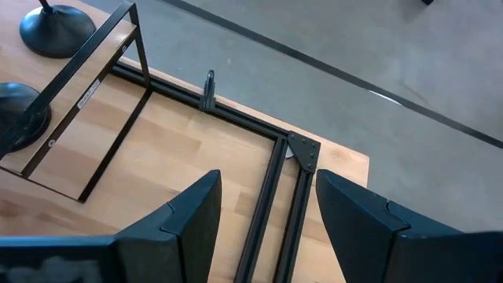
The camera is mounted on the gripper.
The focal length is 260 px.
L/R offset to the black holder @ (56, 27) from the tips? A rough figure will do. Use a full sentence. The sideways correction needed to align the end effector with the black holder @ (56, 27) is 21 cm to the left.
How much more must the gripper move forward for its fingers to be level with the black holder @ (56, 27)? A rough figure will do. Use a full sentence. Looking down the gripper's axis, the fingertips are behind the black holder @ (56, 27) by 18 cm.
